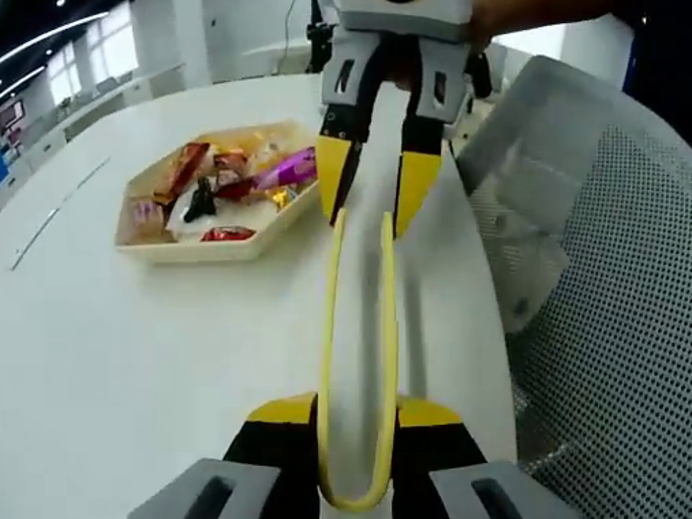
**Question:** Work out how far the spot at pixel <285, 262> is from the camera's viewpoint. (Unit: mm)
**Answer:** Roughly 190 mm.

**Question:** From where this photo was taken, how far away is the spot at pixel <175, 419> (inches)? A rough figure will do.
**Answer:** Roughly 5 in.

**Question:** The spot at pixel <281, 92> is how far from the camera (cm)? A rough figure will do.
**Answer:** Roughly 52 cm.

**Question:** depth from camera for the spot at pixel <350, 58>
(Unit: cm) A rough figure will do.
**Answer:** Roughly 15 cm.

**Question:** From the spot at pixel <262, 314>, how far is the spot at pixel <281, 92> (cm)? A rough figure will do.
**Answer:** Roughly 53 cm.

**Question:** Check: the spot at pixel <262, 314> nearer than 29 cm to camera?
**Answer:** Yep.

